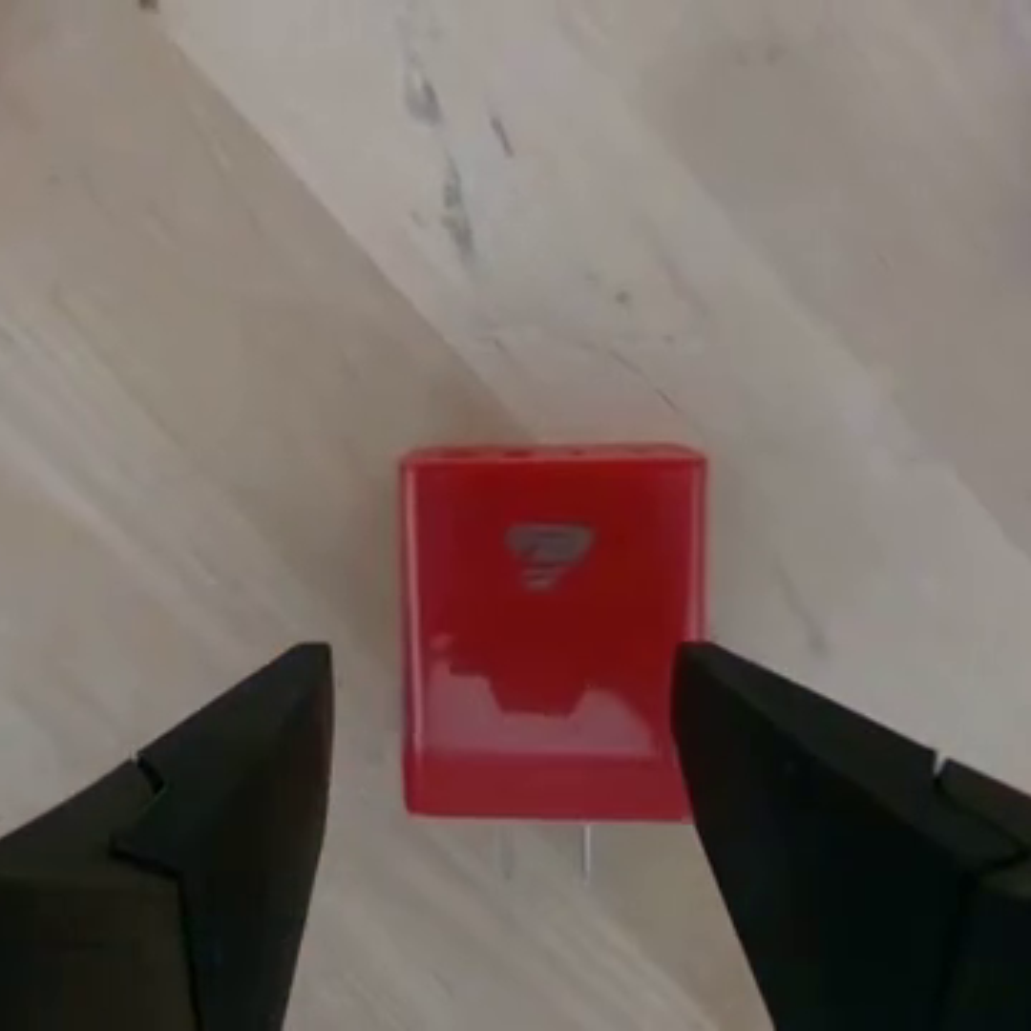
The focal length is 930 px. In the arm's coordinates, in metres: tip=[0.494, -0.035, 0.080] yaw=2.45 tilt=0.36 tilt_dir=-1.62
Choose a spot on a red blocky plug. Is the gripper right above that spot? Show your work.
Red blocky plug: at (557, 631)
Spot straight below the gripper: (524, 632)
Offset right in the image ≈ 0.005 m
Offset up in the image ≈ 0.000 m
Image right, in the arm's axes = (cos(yaw), sin(yaw)) = (cos(2.45), sin(2.45)) = (-0.770, 0.638)
Image up, in the arm's axes = (-sin(yaw), cos(yaw)) = (-0.638, -0.770)
Move = offset right · image right + offset up · image up = 0.005 · (-0.770, 0.638) + 0.000 · (-0.638, -0.770) = (-0.004, 0.003) m
New position = tip + move = (0.494, -0.035) + (-0.004, 0.003) = (0.490, -0.032) m
Distance to move = √((-0.004)² + 0.003²) = 0.005 m
Lined up (within 0.02 m)? 0.005 < 0.02, so yes
